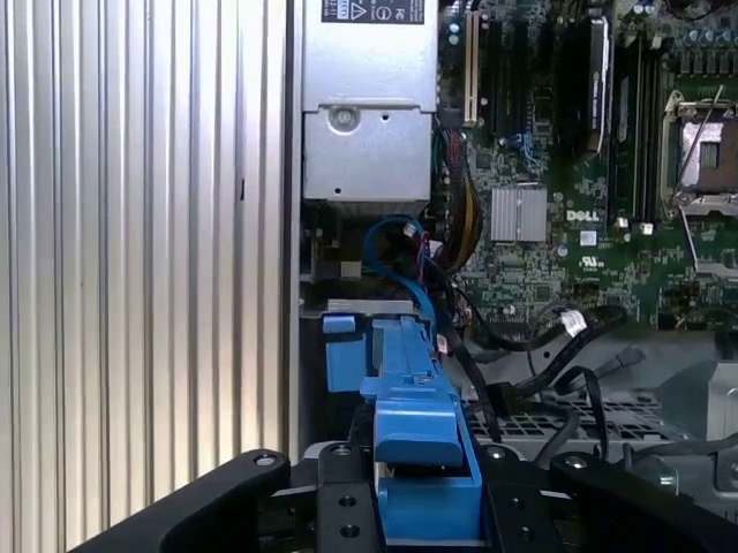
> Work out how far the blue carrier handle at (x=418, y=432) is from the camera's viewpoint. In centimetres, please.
10.5 cm
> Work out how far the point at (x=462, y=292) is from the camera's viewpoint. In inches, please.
14.5 in
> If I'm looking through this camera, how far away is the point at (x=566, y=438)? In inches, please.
7.6 in
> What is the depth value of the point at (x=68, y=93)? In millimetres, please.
387 mm
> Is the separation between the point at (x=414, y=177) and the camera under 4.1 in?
nope
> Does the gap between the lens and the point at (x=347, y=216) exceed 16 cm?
yep
